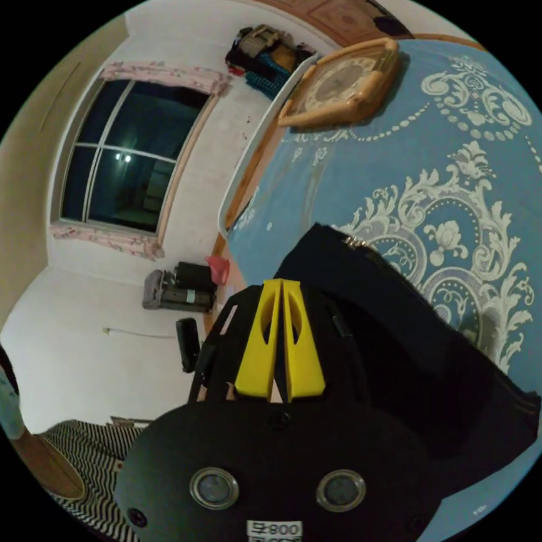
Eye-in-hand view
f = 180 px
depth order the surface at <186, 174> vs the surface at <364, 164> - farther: The surface at <186, 174>.
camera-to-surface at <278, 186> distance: 18.4 inches.
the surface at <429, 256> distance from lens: 6.0 inches.
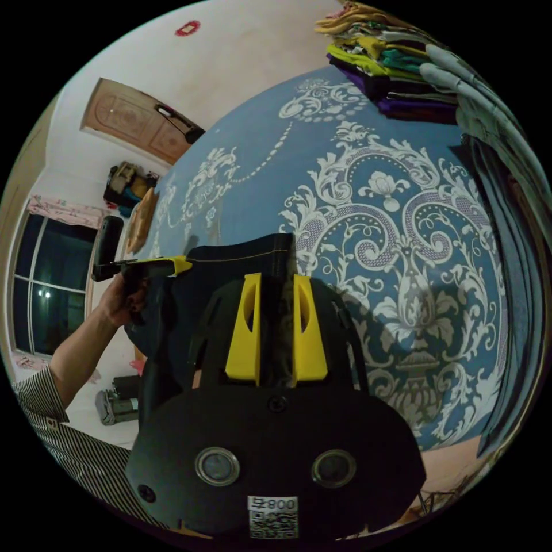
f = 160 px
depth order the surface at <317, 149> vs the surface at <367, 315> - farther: The surface at <317, 149>.
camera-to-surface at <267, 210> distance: 9.1 inches.
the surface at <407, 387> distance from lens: 4.1 inches.
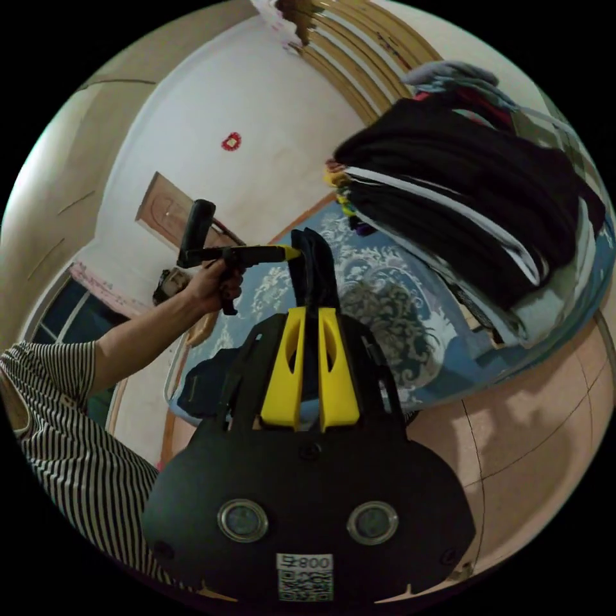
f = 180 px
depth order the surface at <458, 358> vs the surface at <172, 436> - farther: The surface at <172, 436>.
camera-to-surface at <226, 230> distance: 91.4 inches.
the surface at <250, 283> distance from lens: 39.4 inches.
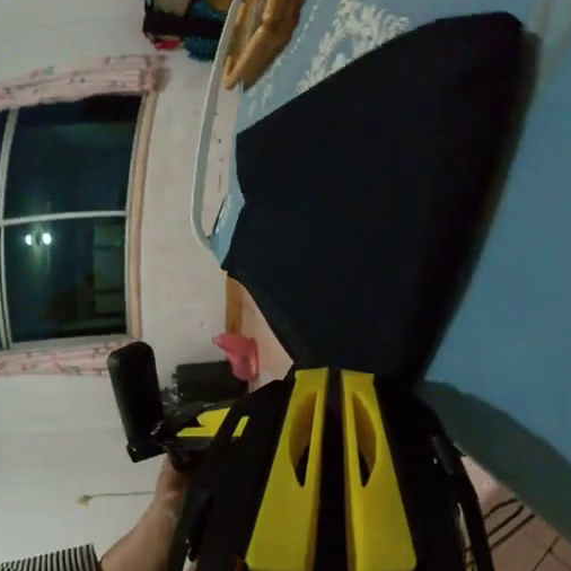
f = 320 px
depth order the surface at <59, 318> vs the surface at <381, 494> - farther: The surface at <59, 318>.
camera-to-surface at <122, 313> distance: 120.0 inches.
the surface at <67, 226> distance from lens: 109.7 inches.
